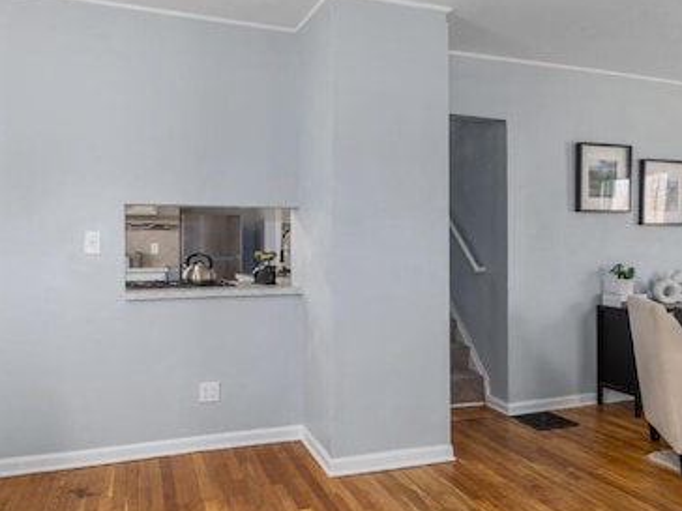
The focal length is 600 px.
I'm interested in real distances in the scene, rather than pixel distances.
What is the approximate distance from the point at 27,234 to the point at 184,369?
1079 mm

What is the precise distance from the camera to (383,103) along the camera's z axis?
3073 millimetres

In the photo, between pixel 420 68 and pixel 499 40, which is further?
pixel 499 40

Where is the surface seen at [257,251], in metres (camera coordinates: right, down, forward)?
(-0.62, -0.03, 4.42)

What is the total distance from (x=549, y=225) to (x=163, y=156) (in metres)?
2.67

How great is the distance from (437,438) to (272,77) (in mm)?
2223

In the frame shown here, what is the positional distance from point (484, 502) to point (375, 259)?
1242 millimetres

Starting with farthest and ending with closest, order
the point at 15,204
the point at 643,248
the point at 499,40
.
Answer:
the point at 643,248 → the point at 499,40 → the point at 15,204

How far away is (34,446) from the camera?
9.89 ft

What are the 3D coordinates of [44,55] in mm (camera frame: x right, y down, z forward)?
(-1512, -1021, 2967)

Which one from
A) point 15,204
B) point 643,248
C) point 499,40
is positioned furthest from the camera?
point 643,248

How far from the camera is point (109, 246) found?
3123mm

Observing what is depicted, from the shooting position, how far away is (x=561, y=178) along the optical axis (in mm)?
4267

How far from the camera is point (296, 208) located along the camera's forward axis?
11.5ft

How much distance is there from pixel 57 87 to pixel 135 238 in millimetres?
1276

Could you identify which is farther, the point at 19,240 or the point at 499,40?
the point at 499,40

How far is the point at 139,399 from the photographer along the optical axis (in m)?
3.20

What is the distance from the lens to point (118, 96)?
3112 mm

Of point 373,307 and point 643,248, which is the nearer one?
point 373,307

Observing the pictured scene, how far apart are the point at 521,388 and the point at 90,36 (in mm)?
3468

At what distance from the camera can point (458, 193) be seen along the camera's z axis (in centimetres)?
476

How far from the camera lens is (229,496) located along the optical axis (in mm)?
2734

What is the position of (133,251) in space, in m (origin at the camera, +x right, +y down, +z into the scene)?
(-1.42, -0.03, 4.04)
